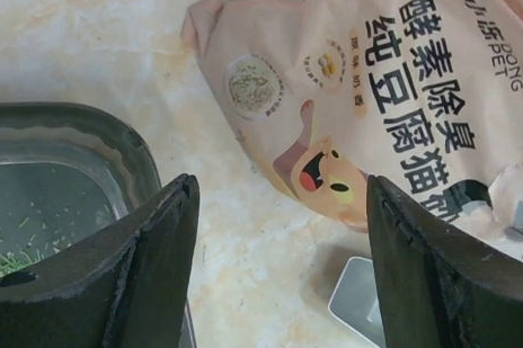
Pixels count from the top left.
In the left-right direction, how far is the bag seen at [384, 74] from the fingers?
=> 2.4 in right
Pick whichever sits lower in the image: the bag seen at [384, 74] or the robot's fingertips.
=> the robot's fingertips
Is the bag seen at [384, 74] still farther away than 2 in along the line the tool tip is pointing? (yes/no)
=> yes
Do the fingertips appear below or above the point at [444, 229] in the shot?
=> above
